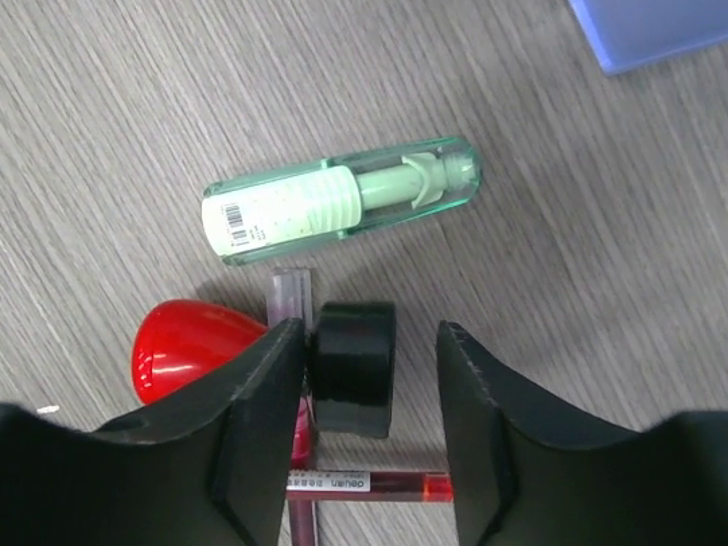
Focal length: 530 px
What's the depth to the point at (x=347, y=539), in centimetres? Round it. 20 cm
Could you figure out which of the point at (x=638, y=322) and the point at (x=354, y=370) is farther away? the point at (x=638, y=322)
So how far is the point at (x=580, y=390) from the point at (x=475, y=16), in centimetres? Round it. 13 cm
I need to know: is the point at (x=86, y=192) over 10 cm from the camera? yes
